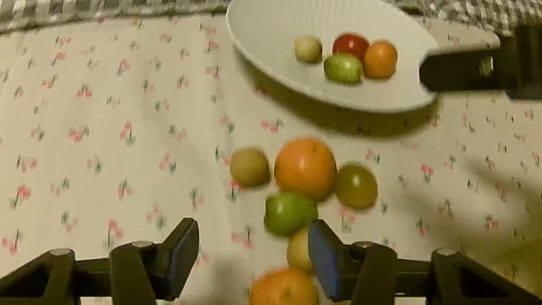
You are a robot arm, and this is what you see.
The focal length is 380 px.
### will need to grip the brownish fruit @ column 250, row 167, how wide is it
0.026 m

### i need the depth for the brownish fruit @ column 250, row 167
0.250 m

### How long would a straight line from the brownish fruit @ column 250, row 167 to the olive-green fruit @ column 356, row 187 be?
0.073 m

